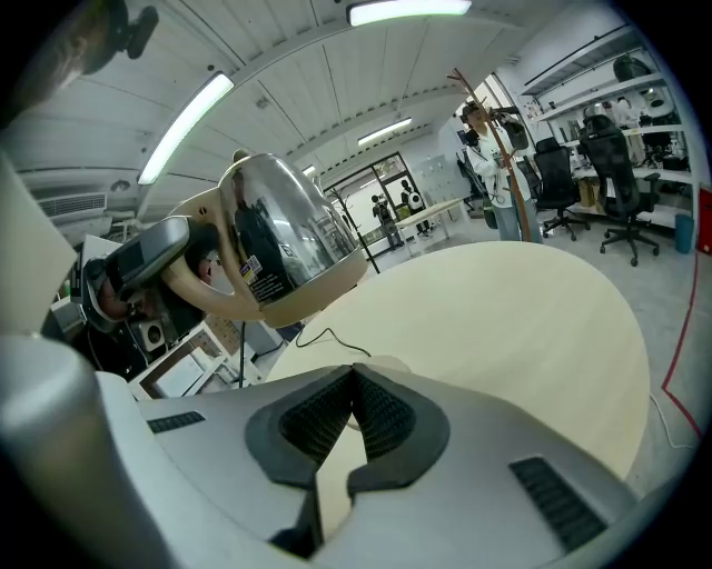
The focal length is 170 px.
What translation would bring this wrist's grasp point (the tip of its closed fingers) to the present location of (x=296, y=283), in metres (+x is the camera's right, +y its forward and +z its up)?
(-0.040, 0.028, 0.052)

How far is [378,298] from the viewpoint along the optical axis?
0.676 m

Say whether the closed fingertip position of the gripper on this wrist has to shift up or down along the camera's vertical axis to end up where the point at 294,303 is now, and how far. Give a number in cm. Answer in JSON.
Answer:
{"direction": "up", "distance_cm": 3.5}

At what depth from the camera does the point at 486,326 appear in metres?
0.285

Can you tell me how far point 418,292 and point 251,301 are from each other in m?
0.515

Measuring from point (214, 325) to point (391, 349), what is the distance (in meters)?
3.114

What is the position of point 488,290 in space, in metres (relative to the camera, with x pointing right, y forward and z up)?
(0.346, 0.366, -0.021)

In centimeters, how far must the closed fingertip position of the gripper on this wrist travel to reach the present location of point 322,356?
43.3

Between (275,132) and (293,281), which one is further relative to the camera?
(275,132)

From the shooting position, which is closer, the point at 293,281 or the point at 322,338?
the point at 293,281

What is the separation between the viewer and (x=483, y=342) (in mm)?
259

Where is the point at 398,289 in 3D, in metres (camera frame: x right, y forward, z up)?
(0.176, 0.653, -0.028)

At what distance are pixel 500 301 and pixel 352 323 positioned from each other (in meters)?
0.451

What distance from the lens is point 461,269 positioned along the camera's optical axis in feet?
1.752

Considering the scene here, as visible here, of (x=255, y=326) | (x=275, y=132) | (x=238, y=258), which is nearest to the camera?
(x=238, y=258)

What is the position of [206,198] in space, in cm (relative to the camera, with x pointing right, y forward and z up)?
(-15.2, 12.9, 8.7)

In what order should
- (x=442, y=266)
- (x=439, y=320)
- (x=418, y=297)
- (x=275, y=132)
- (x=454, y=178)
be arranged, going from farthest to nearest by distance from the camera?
1. (x=454, y=178)
2. (x=275, y=132)
3. (x=442, y=266)
4. (x=418, y=297)
5. (x=439, y=320)

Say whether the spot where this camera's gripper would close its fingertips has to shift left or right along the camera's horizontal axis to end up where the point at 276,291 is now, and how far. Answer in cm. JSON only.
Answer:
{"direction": "left", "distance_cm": 5.8}

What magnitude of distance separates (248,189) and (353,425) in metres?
0.367

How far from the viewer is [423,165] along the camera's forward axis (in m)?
3.846

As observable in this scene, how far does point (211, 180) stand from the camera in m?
2.003

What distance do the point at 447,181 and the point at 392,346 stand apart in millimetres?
5245

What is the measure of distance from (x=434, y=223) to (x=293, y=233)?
509.2cm

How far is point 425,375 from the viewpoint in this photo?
27.3cm

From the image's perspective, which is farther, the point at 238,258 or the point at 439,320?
the point at 439,320

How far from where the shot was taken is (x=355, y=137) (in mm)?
3137

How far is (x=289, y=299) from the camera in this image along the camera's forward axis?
0.447 ft
